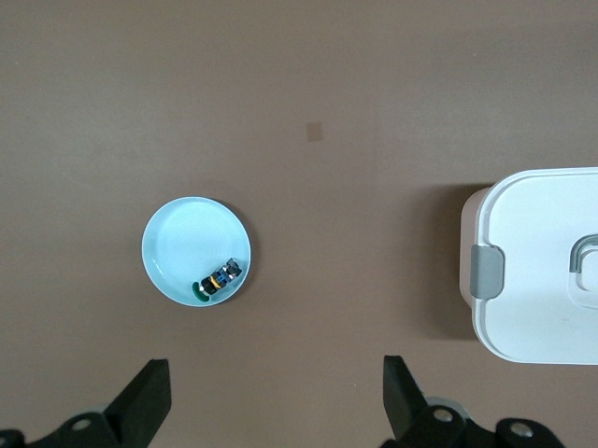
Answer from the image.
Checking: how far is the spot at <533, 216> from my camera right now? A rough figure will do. roughly 416 mm
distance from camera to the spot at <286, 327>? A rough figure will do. roughly 618 mm
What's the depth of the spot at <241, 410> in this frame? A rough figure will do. roughly 644 mm
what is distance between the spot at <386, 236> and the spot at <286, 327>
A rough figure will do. roughly 228 mm
